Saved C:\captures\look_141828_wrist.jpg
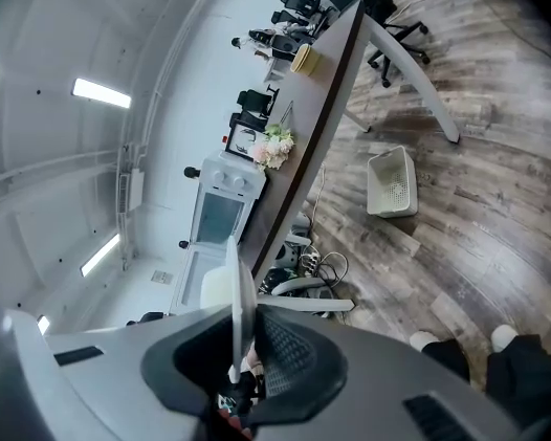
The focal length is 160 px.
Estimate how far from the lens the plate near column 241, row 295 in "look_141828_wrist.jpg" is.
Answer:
Around 92 mm
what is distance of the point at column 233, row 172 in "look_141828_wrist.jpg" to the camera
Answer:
Around 555 mm
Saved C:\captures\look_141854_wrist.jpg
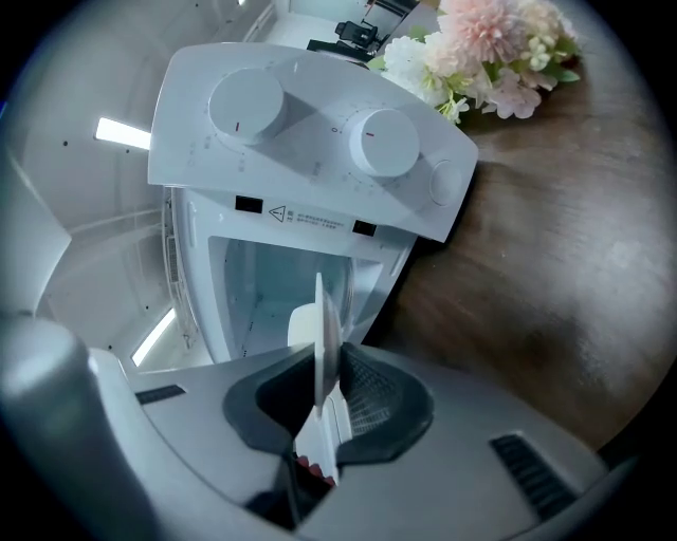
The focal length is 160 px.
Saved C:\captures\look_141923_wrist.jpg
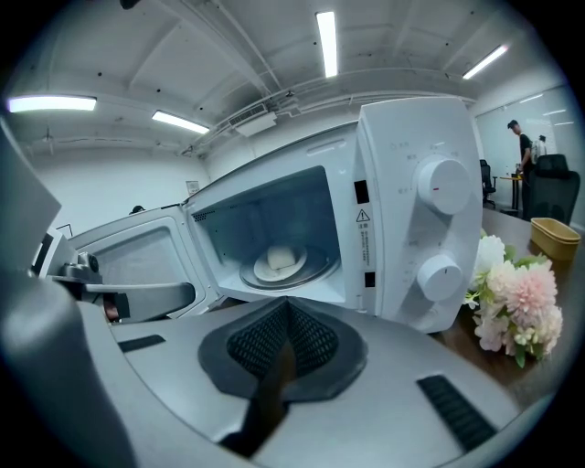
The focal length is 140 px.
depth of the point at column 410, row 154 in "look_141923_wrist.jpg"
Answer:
Around 74 mm
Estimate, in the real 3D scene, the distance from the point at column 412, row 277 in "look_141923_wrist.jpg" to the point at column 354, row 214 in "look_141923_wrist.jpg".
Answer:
Around 84 mm
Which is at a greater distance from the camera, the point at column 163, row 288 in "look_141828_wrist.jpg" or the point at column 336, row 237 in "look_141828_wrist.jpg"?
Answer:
The point at column 163, row 288 in "look_141828_wrist.jpg"
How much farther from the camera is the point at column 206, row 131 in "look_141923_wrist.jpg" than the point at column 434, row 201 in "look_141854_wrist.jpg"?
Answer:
2339 mm
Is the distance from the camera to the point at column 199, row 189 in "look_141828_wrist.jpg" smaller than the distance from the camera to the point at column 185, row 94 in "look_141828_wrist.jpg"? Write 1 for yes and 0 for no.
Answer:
1
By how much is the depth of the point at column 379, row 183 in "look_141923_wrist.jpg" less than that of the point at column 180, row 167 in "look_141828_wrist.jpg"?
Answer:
3108 mm
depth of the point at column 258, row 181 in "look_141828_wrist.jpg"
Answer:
Around 596 mm
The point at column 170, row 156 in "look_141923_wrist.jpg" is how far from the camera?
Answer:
Around 2715 mm
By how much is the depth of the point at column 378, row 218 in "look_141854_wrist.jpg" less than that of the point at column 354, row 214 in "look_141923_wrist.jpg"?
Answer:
26 mm
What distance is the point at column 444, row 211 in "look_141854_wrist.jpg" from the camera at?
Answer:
Around 117 mm
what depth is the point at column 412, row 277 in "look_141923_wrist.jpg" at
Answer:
Around 98 mm
